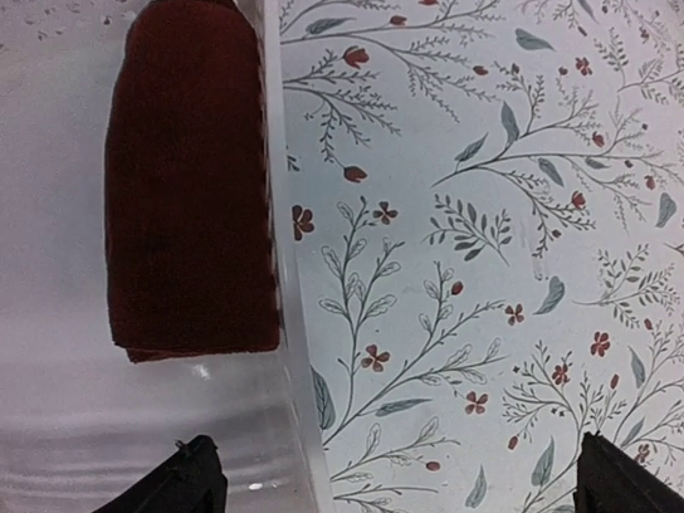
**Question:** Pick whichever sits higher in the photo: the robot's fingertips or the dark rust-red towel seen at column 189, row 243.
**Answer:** In the photo, the dark rust-red towel seen at column 189, row 243 appears higher than the robot's fingertips.

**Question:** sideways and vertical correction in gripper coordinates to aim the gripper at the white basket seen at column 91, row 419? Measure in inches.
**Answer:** The in-plane displacement from the gripper axis to the white basket seen at column 91, row 419 amounts to 6.3 in left and 2.6 in down.

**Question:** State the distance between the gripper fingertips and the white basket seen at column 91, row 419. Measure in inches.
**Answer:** About 7.1 in from the white basket seen at column 91, row 419.

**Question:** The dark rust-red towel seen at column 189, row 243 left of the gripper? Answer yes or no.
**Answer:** yes

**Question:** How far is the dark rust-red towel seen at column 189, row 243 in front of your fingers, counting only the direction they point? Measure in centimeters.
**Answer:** 6.9 cm or so.

